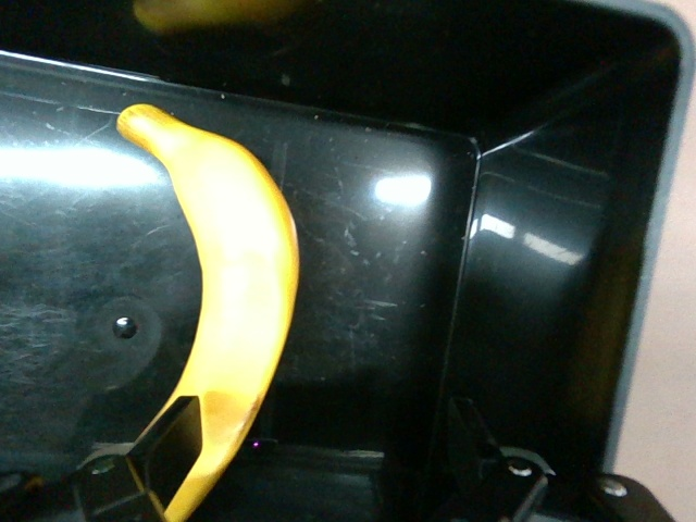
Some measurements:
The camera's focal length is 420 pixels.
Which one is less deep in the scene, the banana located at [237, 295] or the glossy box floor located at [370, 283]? banana
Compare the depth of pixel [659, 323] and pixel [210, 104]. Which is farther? pixel [659, 323]
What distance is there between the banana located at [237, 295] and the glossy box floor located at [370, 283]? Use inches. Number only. 2.8
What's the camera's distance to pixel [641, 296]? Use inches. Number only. 4.2
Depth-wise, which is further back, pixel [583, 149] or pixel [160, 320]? pixel [160, 320]
